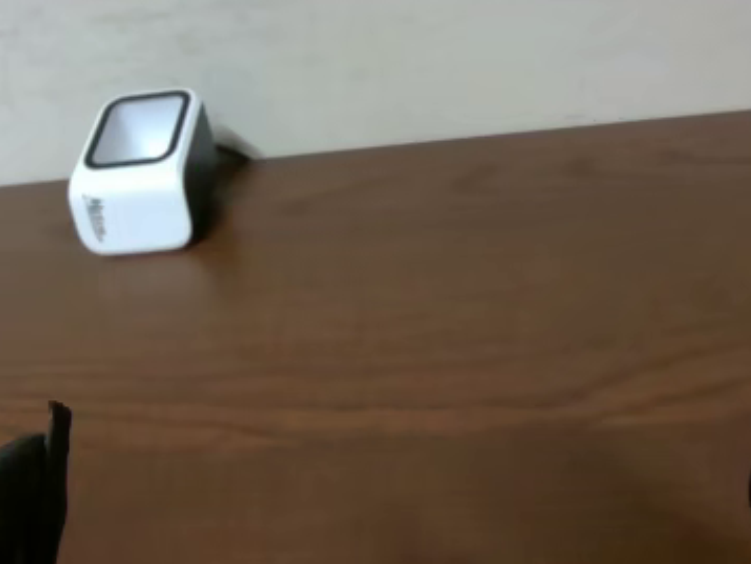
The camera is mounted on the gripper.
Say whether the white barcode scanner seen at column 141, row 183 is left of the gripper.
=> Yep.
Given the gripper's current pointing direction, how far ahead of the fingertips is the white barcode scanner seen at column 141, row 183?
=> 37.5 cm.
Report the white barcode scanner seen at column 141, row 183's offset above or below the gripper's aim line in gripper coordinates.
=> Down 8.7 cm.
